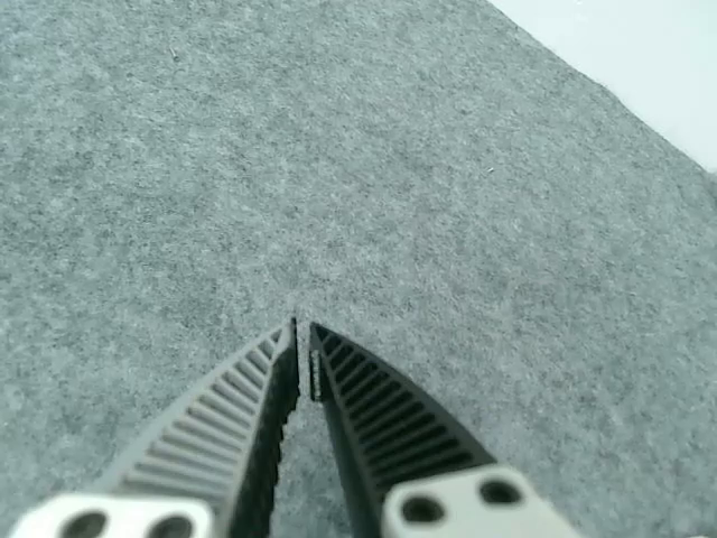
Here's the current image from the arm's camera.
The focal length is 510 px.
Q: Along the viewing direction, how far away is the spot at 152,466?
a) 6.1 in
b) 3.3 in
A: b
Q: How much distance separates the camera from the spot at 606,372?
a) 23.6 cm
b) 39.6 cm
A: a
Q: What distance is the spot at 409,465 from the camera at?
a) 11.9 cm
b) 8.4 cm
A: b
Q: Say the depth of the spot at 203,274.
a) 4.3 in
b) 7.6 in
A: b
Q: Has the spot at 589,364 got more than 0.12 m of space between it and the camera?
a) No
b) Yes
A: b
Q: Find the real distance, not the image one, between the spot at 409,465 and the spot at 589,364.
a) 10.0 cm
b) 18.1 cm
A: b
